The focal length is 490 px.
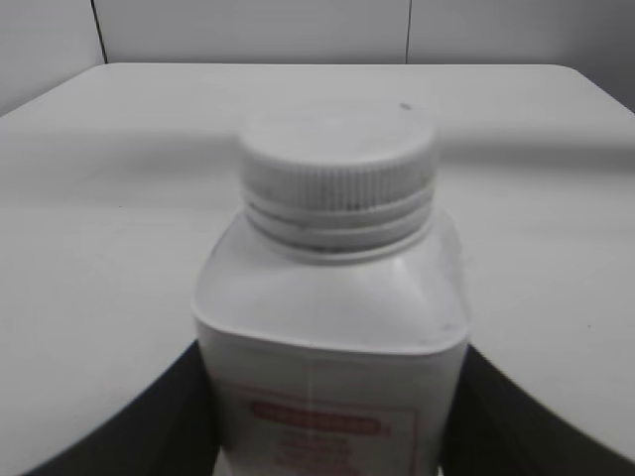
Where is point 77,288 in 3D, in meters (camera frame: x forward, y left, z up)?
(0.242, 0.120, -0.031)

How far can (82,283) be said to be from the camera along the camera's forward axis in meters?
0.245

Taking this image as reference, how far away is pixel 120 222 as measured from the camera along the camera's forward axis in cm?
29.1

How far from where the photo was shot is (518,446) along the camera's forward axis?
7.3cm

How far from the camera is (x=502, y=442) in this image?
75 millimetres

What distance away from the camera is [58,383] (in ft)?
0.577

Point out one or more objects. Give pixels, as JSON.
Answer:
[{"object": "bottle", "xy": [332, 328]}, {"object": "cap", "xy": [337, 164]}]

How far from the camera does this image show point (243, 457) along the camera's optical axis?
100 millimetres

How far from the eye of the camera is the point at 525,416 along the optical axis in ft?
0.261

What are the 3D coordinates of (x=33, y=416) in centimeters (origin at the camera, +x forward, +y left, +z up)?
(17.4, 10.2, -6.8)

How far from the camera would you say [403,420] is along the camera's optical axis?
89mm
